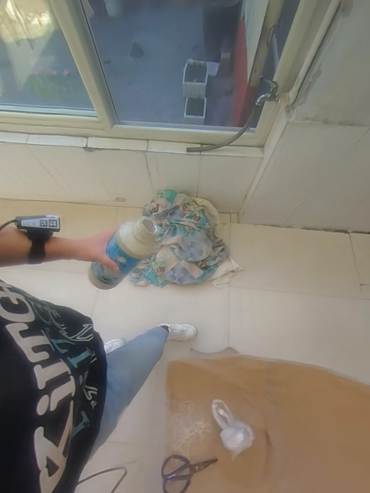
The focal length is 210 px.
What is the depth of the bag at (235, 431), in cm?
72.2
